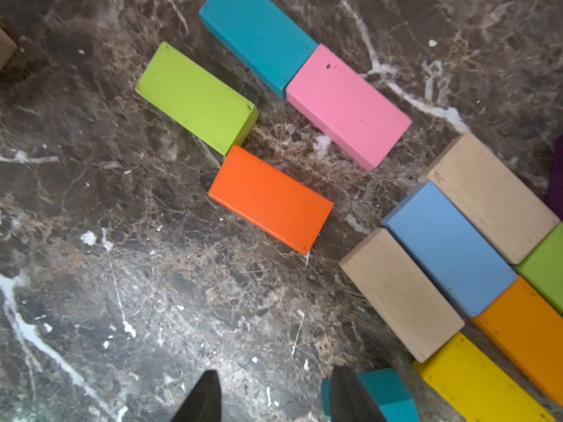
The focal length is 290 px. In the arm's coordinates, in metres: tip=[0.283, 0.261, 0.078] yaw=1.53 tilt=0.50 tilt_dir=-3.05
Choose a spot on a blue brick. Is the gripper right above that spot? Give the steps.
Blue brick: at (240, 15)
Spot straight below the gripper: (287, 320)
Error right in the picture ≈ -0.025 m
Error up in the picture ≈ 0.153 m
Picture right, in the arm's axes = (cos(yaw), sin(yaw)) = (cos(1.53), sin(1.53)) = (0.041, 0.999)
Picture up, in the arm's axes = (-sin(yaw), cos(yaw)) = (-0.999, 0.041)
Move = error right * picture right + error up * picture up = -0.025 * (0.041, 0.999) + 0.153 * (-0.999, 0.041) = (-0.154, -0.019) m
New position = tip + move = (0.283, 0.261) + (-0.154, -0.019) = (0.129, 0.242) m
Length of the move = sqrt((-0.154)^2 + (-0.019)^2) = 0.155 m
Lined up (within 0.02 m)? 0.155 >= 0.02, so no
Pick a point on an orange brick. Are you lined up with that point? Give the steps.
Orange brick: at (531, 333)
Spot straight below the gripper: (287, 320)
Error right in the picture ≈ 0.119 m
Error up in the picture ≈ 0.003 m
Picture right, in the arm's axes = (cos(yaw), sin(yaw)) = (cos(1.53), sin(1.53)) = (0.041, 0.999)
Picture up, in the arm's axes = (-sin(yaw), cos(yaw)) = (-0.999, 0.041)
Move = error right * picture right + error up * picture up = 0.119 * (0.041, 0.999) + 0.003 * (-0.999, 0.041) = (0.002, 0.119) m
New position = tip + move = (0.283, 0.261) + (0.002, 0.119) = (0.285, 0.380) m
Length of the move = sqrt(0.002^2 + 0.119^2) = 0.119 m
Lined up (within 0.02 m)? 0.119 >= 0.02, so no
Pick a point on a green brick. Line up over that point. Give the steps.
Green brick: at (189, 94)
Spot straight below the gripper: (287, 320)
Error right in the picture ≈ -0.053 m
Error up in the picture ≈ 0.115 m
Picture right, in the arm's axes = (cos(yaw), sin(yaw)) = (cos(1.53), sin(1.53)) = (0.041, 0.999)
Picture up, in the arm's axes = (-sin(yaw), cos(yaw)) = (-0.999, 0.041)
Move = error right * picture right + error up * picture up = -0.053 * (0.041, 0.999) + 0.115 * (-0.999, 0.041) = (-0.117, -0.048) m
New position = tip + move = (0.283, 0.261) + (-0.117, -0.048) = (0.166, 0.213) m
Length of the move = sqrt((-0.117)^2 + (-0.048)^2) = 0.126 m
Lined up before moving (within 0.02 m)? 0.126 >= 0.02, so no
